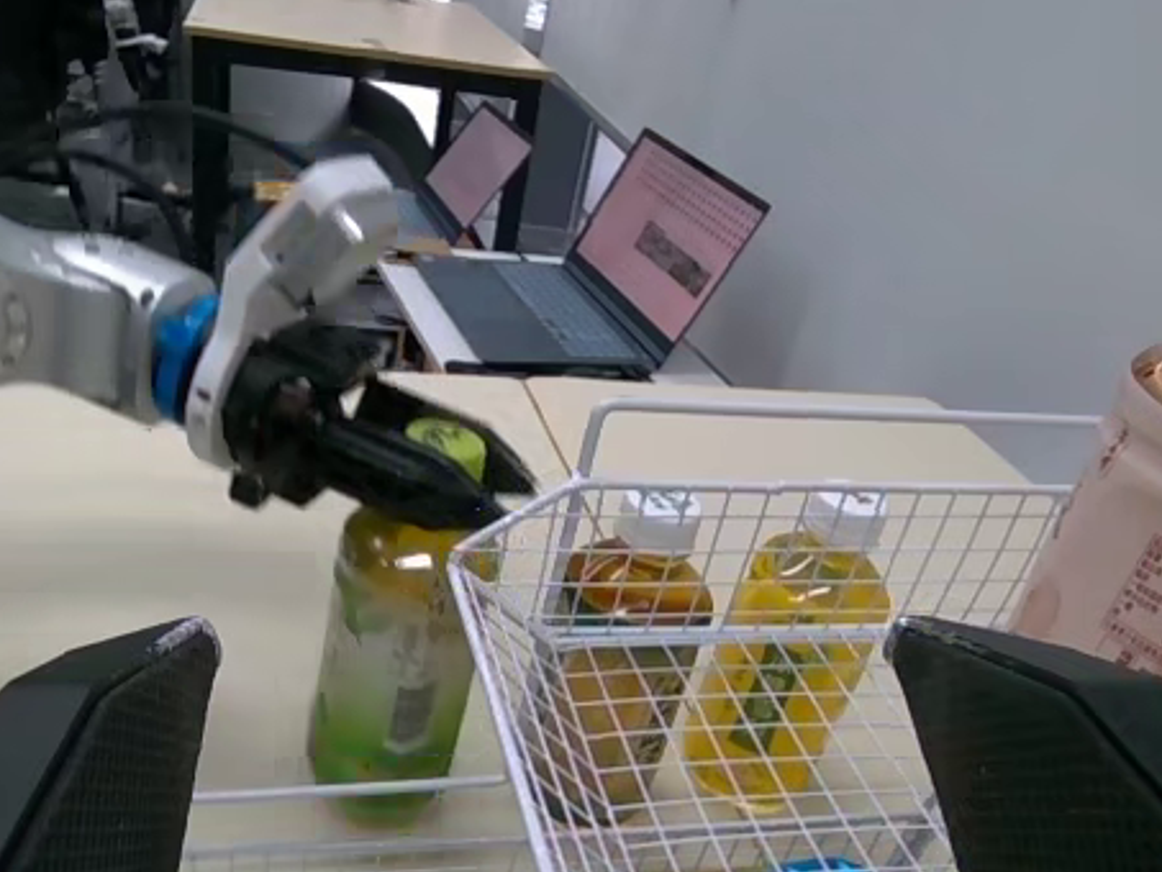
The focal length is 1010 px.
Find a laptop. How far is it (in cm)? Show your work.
Position in the image: (670, 229)
Edges: (476, 352), (751, 192)
Span in the image = √((751 − 476)² + (352 − 192)²) = 318 px
True span ≈ 34.8 cm
Distance from the camera = focal length × true span / span in the image = 1010 × 34.8 / 318 = 110.5 cm
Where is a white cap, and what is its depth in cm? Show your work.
Position in the image: (660, 519)
Edges: (616, 521), (698, 521)
Span in the image = 698 − 616 = 82 px
True span ≈ 2.9 cm
Distance from the camera = focal length × true span / span in the image = 1010 × 2.9 / 82 = 35.7 cm
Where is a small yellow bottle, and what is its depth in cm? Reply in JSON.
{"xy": [768, 706], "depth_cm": 42.8}
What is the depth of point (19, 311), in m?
0.345
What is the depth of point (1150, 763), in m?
0.068
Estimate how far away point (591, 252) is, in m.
1.269
